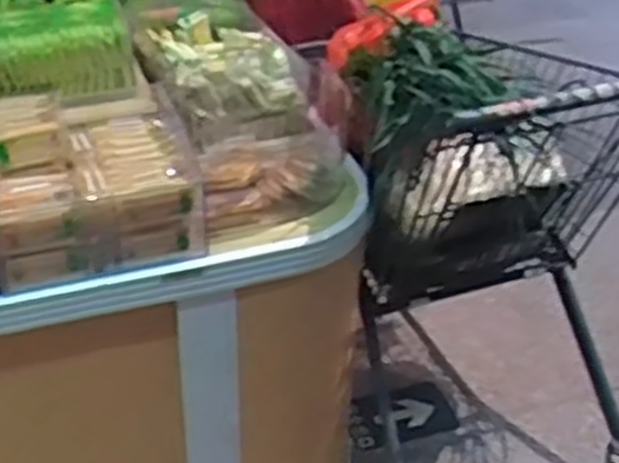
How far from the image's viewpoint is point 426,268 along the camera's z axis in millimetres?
1633

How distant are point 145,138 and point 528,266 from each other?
0.76 metres

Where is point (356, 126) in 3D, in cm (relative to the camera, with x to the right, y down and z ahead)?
(8.5, -18.9, 166.2)

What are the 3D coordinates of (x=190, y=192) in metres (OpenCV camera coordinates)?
(-0.172, -0.056, 1.323)

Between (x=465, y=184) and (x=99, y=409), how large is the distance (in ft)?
2.34

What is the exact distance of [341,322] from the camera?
5.234 feet

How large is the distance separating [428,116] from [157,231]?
0.41 metres

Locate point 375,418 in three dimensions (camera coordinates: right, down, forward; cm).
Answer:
(13.7, 39.2, 195.3)

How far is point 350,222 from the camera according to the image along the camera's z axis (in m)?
1.42

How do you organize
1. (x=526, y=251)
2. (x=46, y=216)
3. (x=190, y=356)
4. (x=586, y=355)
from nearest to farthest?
(x=46, y=216) → (x=190, y=356) → (x=526, y=251) → (x=586, y=355)

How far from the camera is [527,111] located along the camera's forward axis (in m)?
1.21

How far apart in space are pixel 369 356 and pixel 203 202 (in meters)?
0.82

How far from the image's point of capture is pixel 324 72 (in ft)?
5.49

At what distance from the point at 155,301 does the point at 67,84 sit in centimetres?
39.9

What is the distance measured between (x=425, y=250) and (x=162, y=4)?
74.5cm

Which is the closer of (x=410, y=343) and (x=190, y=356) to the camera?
(x=190, y=356)

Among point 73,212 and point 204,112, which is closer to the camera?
point 73,212

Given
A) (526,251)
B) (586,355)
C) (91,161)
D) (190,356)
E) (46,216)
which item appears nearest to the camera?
(46,216)

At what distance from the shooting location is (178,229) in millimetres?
1325

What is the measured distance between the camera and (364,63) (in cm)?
140.2

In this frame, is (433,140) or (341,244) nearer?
(433,140)

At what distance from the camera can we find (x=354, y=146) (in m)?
1.68

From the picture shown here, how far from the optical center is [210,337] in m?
1.47
